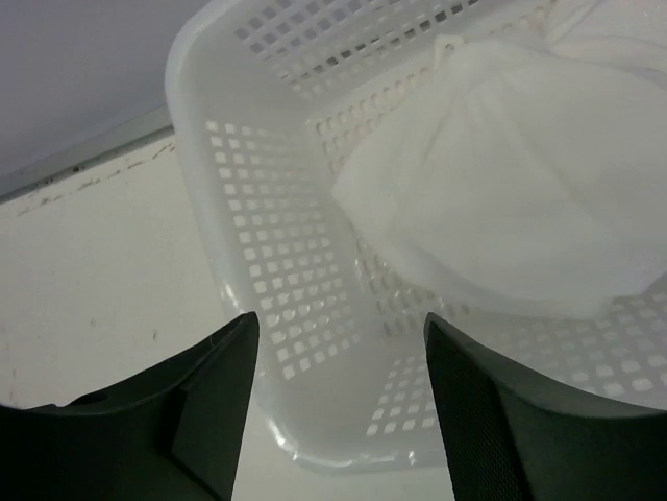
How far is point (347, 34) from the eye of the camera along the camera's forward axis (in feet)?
0.850

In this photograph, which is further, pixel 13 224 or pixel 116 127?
pixel 13 224

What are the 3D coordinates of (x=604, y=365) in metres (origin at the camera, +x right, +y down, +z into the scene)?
(0.122, 0.050, 0.188)

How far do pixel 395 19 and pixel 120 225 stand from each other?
12.76 inches

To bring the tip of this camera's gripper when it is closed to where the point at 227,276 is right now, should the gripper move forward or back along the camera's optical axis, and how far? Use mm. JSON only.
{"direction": "forward", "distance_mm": 83}

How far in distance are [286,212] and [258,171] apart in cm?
3.1

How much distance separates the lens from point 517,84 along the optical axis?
258 millimetres

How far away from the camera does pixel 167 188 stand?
38.5 cm

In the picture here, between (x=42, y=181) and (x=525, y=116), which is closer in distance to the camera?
(x=525, y=116)

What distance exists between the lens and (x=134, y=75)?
12.86 inches

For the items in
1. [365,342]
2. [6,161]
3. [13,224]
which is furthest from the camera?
[13,224]

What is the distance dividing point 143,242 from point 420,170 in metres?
0.279

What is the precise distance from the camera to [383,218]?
0.299 metres

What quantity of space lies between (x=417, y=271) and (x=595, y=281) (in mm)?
110

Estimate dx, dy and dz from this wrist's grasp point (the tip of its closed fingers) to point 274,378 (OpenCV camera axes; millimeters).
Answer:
(-36, 49, 78)

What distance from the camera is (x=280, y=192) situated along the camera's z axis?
0.276 meters

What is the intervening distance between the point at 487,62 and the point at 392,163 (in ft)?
0.290

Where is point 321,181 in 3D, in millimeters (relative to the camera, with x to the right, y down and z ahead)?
(-16, -58, 312)

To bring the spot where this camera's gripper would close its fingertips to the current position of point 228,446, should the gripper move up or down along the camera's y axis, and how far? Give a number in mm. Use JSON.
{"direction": "down", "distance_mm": 33}

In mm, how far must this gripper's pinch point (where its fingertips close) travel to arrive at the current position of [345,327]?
133

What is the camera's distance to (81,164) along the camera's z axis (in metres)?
0.430

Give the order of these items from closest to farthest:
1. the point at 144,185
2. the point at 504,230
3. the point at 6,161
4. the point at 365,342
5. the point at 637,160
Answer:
the point at 637,160
the point at 504,230
the point at 365,342
the point at 144,185
the point at 6,161

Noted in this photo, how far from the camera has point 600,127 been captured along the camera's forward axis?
0.226m

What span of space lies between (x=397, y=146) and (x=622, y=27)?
146mm

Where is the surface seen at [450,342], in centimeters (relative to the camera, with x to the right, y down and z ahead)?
(3.0, 2.3, 11.1)

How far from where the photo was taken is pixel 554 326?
0.233m
